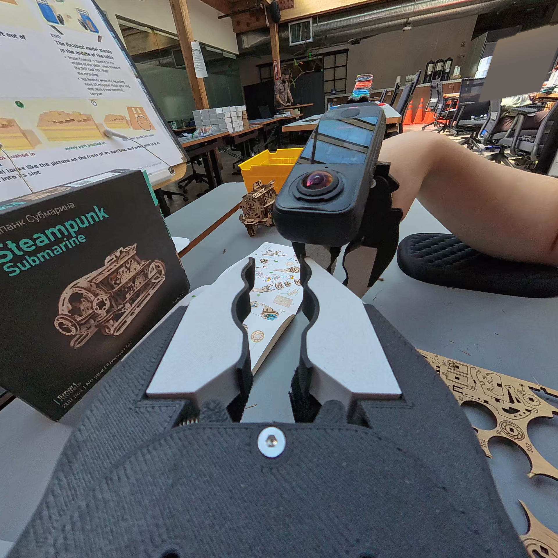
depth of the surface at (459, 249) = 34.5 cm.
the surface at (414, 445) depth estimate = 5.3 cm.
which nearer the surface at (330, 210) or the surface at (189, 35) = The surface at (330, 210).
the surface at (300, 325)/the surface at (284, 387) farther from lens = The surface at (300, 325).
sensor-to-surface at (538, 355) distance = 22.4 cm.
